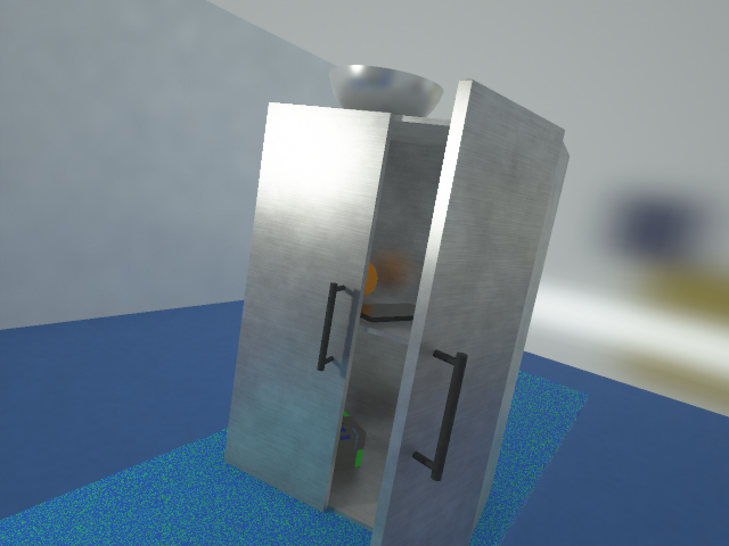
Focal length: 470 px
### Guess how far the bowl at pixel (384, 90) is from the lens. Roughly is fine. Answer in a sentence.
The bowl at pixel (384, 90) sits about 704 millimetres away.

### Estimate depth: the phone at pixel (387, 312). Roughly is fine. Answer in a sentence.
It's roughly 791 millimetres from the lens.

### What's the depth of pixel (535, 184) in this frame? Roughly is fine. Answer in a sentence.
Its depth is about 546 millimetres.

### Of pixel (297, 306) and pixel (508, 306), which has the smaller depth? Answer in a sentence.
The closer one is pixel (508, 306).

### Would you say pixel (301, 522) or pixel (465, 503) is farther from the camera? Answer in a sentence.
The more distant is pixel (301, 522).

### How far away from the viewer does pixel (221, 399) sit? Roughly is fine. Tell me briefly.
Approximately 2638 millimetres.

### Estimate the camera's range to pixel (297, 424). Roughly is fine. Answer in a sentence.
That's 770 millimetres.

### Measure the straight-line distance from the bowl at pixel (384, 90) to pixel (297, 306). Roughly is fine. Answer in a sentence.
It comes to 356 millimetres.

